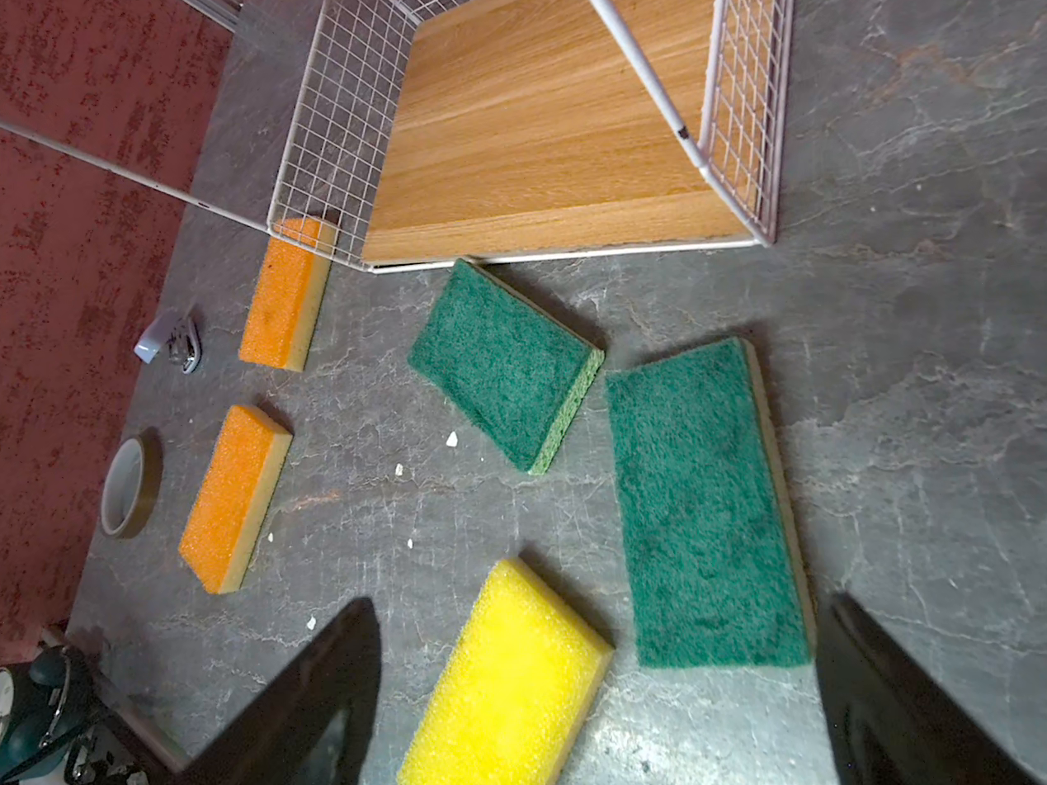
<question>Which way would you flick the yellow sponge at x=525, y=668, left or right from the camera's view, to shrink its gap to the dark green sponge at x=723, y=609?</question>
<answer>right</answer>
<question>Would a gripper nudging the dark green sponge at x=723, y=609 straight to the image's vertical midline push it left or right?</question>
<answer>left</answer>
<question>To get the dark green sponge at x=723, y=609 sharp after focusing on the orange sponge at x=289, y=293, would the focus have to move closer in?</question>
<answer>yes</answer>
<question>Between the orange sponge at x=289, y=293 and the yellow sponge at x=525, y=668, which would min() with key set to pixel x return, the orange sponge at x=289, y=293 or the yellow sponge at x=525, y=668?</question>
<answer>the orange sponge</answer>
